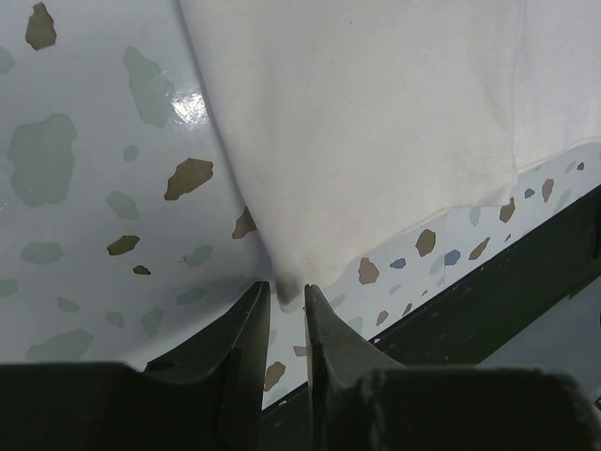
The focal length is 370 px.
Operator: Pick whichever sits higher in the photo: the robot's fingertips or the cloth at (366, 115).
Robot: the cloth at (366, 115)
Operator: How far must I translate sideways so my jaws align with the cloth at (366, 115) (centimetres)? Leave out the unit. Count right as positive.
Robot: 3.3
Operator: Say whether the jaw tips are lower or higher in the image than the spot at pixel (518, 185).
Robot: lower
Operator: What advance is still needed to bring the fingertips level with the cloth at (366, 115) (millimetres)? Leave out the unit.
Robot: 50
